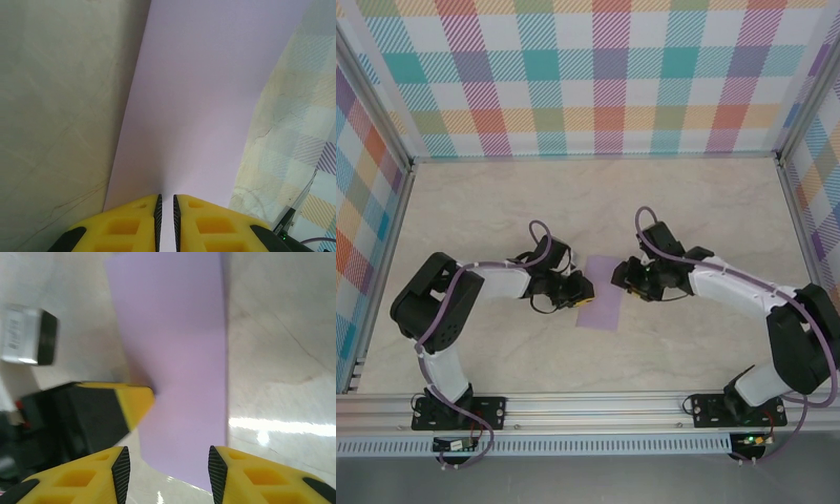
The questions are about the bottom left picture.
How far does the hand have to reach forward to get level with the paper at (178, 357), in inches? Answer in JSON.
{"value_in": 3.5}
